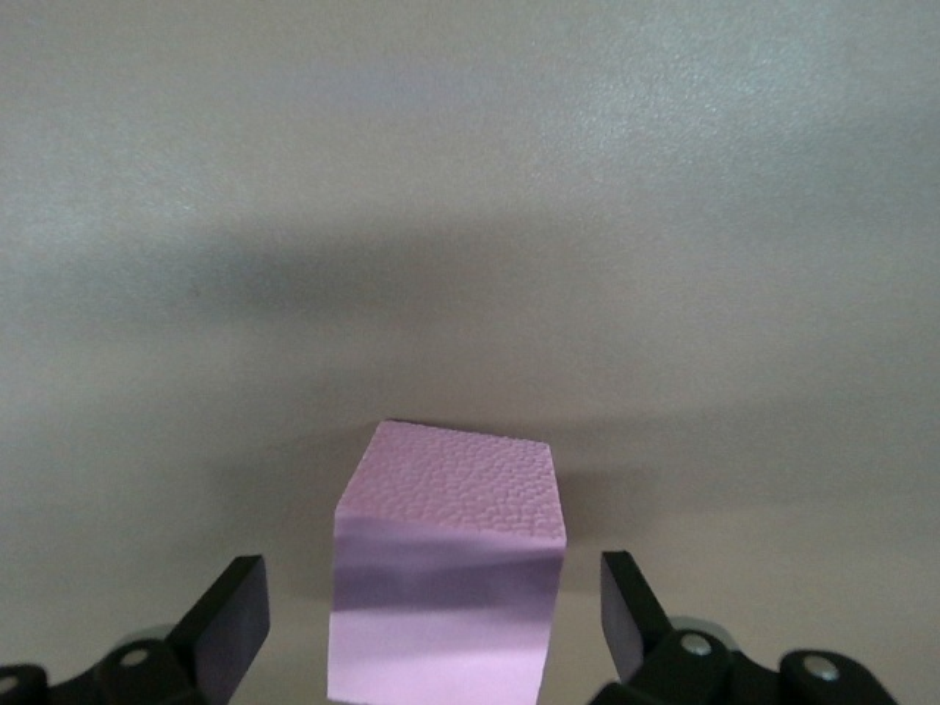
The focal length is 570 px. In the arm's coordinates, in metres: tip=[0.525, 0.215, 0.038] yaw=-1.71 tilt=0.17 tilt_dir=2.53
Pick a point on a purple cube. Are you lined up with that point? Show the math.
Purple cube: pixel (448, 557)
Where the gripper would land: (436, 561)
Gap right in the picture ~ 0.007 m
Gap up in the picture ~ 0.017 m
Picture right, in the arm's axes = (cos(yaw), sin(yaw)) = (cos(-1.71), sin(-1.71)) = (-0.139, -0.990)
Picture up, in the arm's axes = (-sin(yaw), cos(yaw)) = (0.990, -0.139)
Move = gap right * picture right + gap up * picture up = 0.007 * (-0.139, -0.990) + 0.017 * (0.990, -0.139) = (0.016, -0.009) m
New position = tip + move = (0.525, 0.215) + (0.016, -0.009) = (0.541, 0.206) m
Distance to move = sqrt(0.016**2 + (-0.009)**2) = 0.018 m
Lined up (within 0.02 m)? 0.018 < 0.02, so yes
